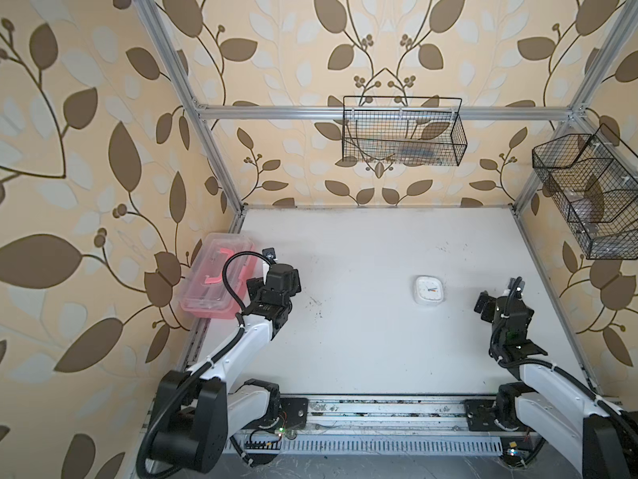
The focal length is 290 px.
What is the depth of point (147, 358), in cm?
75.7
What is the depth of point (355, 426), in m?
0.743
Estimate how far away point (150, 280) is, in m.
0.744
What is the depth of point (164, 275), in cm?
81.7
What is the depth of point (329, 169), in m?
1.114
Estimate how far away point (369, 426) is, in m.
0.742
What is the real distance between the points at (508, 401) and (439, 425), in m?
0.188
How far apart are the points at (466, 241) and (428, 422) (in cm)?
64.2
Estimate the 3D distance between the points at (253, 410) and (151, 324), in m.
0.396
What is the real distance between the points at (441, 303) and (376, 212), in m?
0.465
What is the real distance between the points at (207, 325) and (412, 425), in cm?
67.6
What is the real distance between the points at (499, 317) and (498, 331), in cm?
3.1
